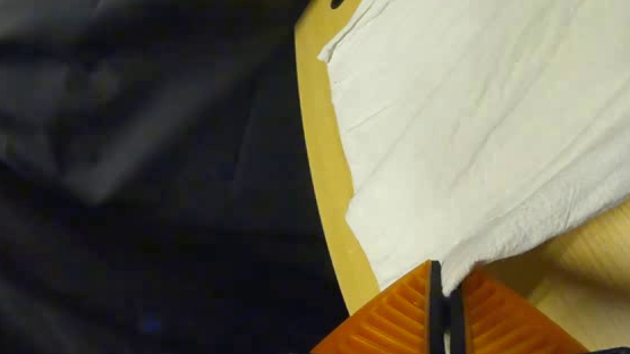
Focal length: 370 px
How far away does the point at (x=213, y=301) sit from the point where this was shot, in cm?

Somewhere near 56.0 centimeters.

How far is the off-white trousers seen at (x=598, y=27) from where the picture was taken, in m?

Around 0.115 meters.

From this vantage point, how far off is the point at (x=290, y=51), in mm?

About 575 millimeters from the camera.

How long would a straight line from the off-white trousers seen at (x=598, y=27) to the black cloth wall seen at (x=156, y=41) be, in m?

About 0.531 meters.

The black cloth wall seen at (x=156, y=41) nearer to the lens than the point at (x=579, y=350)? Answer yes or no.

No.

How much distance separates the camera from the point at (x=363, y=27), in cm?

Looks like 34.4 centimeters.

